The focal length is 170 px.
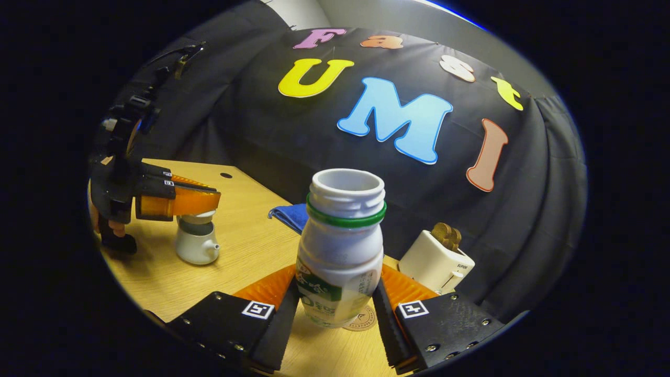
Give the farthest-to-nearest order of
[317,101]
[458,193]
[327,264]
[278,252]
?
[317,101]
[458,193]
[278,252]
[327,264]

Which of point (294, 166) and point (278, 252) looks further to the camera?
point (294, 166)

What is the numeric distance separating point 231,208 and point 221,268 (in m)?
0.264

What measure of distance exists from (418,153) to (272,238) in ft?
1.716

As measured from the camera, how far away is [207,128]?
2.627 ft

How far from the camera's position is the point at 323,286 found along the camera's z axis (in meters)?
0.080

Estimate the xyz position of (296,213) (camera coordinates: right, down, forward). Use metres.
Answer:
(-0.130, 0.076, 0.529)

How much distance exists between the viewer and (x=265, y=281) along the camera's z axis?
0.095m

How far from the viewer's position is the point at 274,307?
0.062 metres

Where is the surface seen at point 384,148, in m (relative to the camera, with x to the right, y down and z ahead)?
(0.163, -0.167, 0.521)

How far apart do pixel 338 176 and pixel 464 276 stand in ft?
1.331

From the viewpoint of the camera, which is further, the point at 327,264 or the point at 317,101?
the point at 317,101

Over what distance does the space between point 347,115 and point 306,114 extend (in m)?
0.176

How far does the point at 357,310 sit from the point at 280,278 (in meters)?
0.068

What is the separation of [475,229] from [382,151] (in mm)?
477

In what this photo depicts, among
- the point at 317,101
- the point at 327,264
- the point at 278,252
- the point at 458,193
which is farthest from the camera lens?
the point at 317,101

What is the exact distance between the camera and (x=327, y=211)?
0.234 ft

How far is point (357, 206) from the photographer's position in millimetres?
69

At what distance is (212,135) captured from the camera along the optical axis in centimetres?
80.9

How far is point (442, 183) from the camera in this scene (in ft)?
1.539

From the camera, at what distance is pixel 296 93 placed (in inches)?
24.04

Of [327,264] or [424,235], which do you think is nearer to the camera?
[327,264]

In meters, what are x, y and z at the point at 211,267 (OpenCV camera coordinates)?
(-0.210, 0.143, 0.193)
